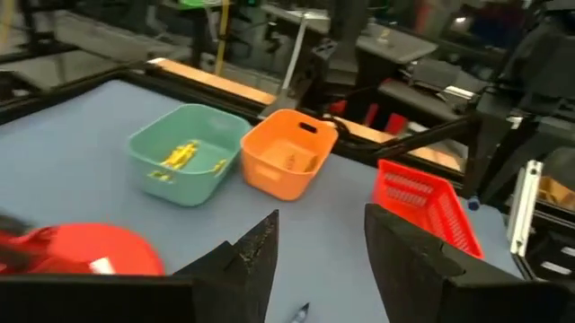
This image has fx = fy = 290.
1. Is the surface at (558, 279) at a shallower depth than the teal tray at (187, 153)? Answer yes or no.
no
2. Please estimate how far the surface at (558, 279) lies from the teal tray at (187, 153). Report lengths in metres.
0.704 m
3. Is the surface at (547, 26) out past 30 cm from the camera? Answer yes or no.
no
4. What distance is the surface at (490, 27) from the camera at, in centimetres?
248.5 cm
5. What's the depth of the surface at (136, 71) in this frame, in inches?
22.0 in
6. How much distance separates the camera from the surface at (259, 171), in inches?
14.6 in
